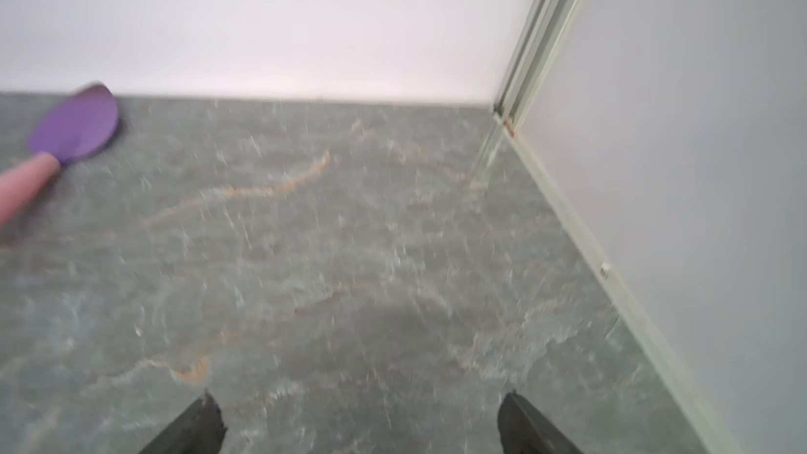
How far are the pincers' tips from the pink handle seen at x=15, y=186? approximately 31.4 cm
